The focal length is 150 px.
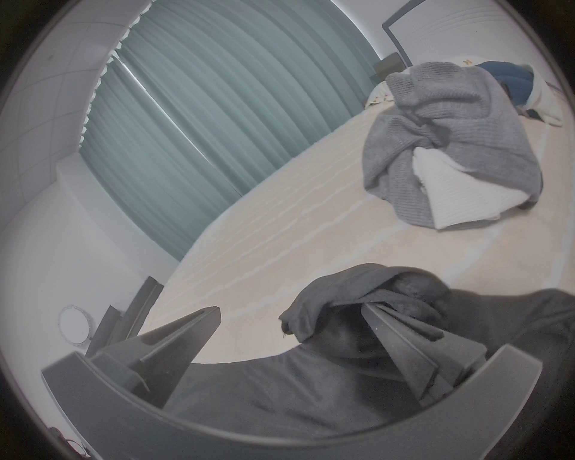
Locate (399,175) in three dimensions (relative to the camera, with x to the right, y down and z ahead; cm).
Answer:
(12.6, -6.2, 14.6)

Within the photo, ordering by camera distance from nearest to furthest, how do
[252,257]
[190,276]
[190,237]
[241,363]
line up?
1. [241,363]
2. [252,257]
3. [190,276]
4. [190,237]

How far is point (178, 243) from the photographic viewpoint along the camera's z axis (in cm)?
190.8

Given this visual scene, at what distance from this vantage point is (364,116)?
621mm

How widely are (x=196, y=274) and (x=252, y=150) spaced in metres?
1.099

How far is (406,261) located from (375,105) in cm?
98.0

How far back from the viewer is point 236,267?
32.9 centimetres

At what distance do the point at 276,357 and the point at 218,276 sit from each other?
0.281 metres

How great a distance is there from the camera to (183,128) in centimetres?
108.2

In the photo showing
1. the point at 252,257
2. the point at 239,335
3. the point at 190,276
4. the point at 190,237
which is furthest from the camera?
the point at 190,237

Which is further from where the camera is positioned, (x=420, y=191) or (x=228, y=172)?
(x=228, y=172)

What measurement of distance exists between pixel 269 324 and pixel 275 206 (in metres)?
0.333

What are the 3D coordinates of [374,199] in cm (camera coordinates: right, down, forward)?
(12.4, -4.3, 20.1)

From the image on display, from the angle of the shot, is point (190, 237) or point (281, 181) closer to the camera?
point (281, 181)

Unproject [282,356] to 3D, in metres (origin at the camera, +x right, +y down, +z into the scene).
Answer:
(-0.004, 0.124, 0.127)

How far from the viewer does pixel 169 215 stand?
162.8 centimetres

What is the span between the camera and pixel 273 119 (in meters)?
1.070

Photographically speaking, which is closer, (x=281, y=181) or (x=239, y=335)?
(x=239, y=335)

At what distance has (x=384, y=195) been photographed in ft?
0.586

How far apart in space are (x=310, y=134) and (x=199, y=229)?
5.267 feet

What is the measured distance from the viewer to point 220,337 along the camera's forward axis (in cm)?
19.6

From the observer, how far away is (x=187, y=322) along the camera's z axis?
0.064 metres

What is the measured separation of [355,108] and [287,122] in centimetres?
58.0
